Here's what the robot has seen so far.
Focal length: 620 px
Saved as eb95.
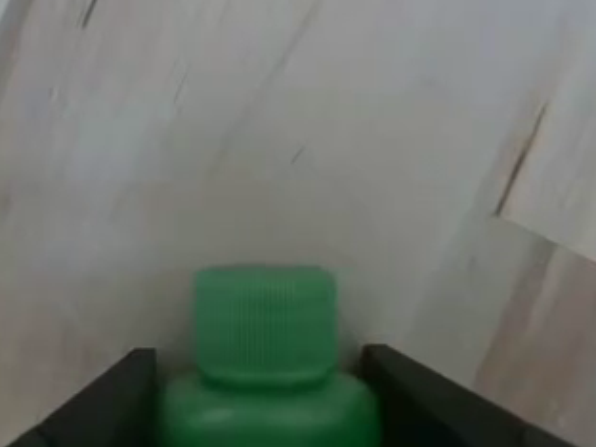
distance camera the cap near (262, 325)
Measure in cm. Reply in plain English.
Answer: Close to 9.1 centimetres.
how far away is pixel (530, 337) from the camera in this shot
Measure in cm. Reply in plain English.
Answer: 11.8 centimetres from the camera.
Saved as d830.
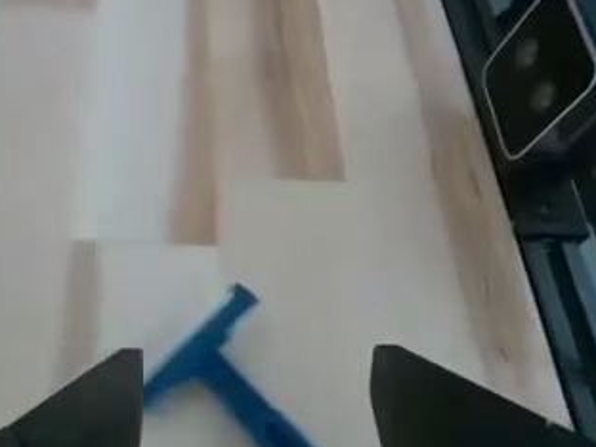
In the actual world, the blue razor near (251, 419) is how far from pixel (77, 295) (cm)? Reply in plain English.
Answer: That's roughly 6.2 centimetres.
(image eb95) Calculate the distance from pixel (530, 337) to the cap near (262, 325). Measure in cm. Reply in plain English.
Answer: Roughly 5.4 centimetres.
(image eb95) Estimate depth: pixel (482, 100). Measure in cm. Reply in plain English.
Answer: 11.5 centimetres from the camera.
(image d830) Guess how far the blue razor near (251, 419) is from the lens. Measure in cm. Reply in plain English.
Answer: It's 16.8 centimetres away.
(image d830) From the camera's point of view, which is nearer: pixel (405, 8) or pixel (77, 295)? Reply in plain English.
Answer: The nearer one is pixel (77, 295).
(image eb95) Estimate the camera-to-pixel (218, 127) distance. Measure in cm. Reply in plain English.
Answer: 10.9 centimetres, roughly.
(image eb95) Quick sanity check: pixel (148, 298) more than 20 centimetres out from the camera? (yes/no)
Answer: no
